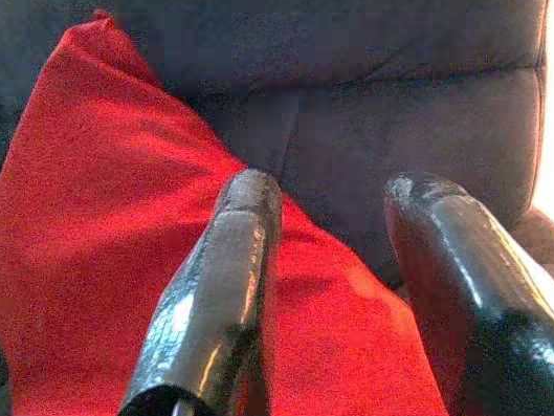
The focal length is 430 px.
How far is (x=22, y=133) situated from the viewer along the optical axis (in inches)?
17.87

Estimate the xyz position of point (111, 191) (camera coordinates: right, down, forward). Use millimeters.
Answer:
(-161, -17, 418)

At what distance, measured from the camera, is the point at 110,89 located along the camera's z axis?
17.54 inches

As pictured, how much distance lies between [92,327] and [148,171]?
15.7 centimetres

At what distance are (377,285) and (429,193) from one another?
0.290 meters

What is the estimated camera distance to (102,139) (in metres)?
0.432

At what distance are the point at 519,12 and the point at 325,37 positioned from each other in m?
0.198

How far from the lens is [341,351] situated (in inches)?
12.03

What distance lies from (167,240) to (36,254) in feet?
0.485

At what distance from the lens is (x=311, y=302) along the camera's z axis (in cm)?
33.6

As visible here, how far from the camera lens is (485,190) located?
442 millimetres

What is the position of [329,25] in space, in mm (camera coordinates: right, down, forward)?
(54, -188, 423)

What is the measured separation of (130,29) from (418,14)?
12.11 inches

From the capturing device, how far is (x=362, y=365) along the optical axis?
0.295 metres

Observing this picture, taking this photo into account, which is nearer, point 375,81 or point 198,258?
point 198,258

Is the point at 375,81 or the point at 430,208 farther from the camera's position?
the point at 375,81

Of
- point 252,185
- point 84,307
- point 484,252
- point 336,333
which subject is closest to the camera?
point 484,252

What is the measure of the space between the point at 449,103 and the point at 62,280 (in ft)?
1.405

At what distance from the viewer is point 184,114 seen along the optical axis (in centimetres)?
45.2

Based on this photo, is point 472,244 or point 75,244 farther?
point 75,244

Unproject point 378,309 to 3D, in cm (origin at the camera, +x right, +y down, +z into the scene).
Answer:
(7.9, 7.9, 32.5)

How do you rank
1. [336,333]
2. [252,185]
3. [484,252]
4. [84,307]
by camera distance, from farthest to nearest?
[84,307] → [336,333] → [252,185] → [484,252]

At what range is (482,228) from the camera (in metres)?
0.065
